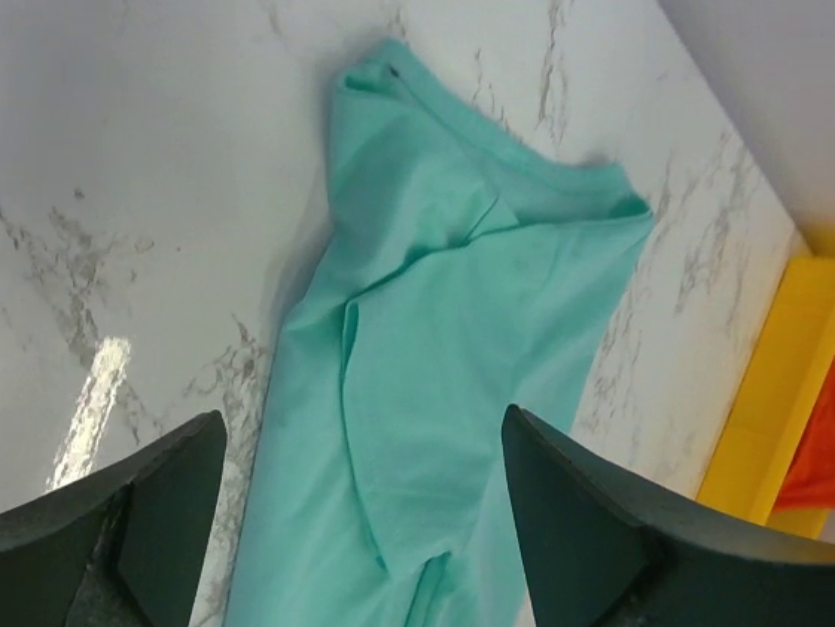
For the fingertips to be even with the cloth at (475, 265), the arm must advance 129 mm.
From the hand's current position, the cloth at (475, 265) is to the right.
